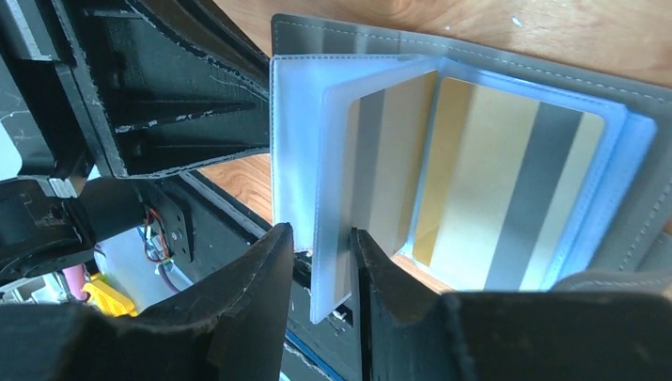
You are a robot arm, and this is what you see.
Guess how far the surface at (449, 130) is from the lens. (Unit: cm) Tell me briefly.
About 15.0 cm.
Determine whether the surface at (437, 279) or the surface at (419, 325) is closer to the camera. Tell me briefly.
The surface at (419, 325), it seems.
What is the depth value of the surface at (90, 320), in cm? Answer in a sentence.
The camera is 3.7 cm from the surface at (90, 320).
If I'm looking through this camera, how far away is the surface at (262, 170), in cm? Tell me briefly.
Somewhere near 26.8 cm.
